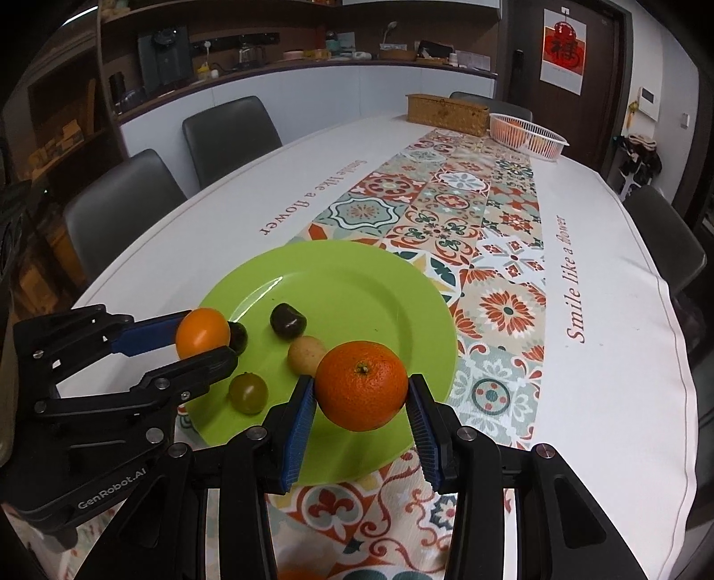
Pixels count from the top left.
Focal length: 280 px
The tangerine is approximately 38 mm in width.
